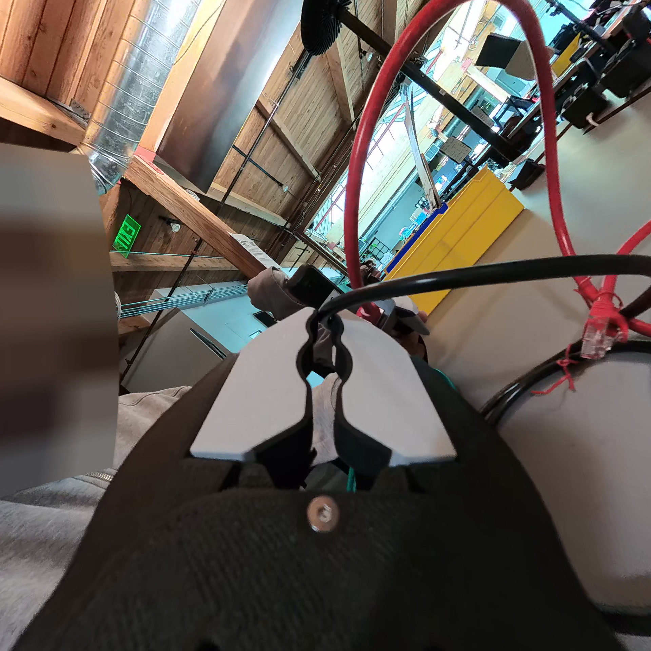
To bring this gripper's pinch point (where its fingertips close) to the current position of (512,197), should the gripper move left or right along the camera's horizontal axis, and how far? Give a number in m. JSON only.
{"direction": "right", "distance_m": 0.330}

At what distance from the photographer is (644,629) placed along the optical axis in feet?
0.270

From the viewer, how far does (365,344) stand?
0.102 metres

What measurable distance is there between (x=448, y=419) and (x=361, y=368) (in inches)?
1.15

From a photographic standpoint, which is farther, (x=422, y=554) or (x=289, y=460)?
(x=289, y=460)

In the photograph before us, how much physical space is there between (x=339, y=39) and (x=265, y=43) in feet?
8.150

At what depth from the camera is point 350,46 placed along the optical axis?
432.6 centimetres

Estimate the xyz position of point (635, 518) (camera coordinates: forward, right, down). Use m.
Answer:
(0.101, 0.115, 0.072)

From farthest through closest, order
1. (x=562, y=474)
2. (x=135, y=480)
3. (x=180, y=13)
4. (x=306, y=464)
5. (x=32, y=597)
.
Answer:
(x=180, y=13)
(x=306, y=464)
(x=32, y=597)
(x=562, y=474)
(x=135, y=480)

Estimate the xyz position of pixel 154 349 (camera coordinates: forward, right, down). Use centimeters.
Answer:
(462.3, -289.5, 40.5)

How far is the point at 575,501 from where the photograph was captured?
0.395ft

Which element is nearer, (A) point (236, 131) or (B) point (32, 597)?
(B) point (32, 597)

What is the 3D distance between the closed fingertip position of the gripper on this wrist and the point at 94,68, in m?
3.132

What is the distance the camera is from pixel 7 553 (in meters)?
0.204

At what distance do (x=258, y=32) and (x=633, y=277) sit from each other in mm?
2794

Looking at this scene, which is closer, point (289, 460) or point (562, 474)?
point (289, 460)

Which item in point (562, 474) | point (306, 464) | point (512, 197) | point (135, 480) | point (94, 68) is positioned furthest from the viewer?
point (94, 68)

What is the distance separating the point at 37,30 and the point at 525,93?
18.040 ft

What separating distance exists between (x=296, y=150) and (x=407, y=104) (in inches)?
159.22

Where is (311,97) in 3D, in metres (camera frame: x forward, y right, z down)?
(4.365, -0.219, -3.644)

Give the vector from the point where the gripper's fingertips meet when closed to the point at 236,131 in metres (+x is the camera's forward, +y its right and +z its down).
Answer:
(1.991, -0.696, -1.509)

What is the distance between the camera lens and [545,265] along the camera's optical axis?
7.8cm

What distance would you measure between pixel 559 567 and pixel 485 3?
8.067 metres

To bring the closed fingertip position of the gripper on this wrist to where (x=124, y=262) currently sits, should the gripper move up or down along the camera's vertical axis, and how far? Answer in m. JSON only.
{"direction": "up", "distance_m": 0.740}

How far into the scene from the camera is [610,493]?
0.369 feet

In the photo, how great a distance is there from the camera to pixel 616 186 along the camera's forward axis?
27.6 centimetres

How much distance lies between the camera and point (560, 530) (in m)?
0.118
